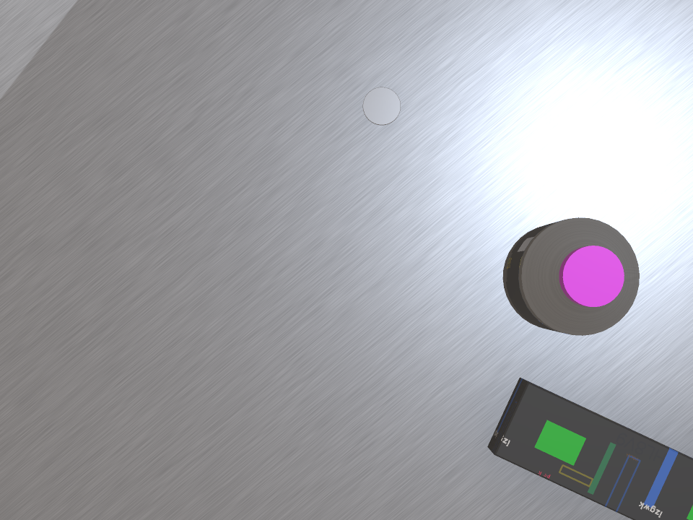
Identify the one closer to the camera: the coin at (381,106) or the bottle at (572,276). The bottle
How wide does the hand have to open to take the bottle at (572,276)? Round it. Around 6 centimeters
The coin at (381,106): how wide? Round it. Around 2 centimeters
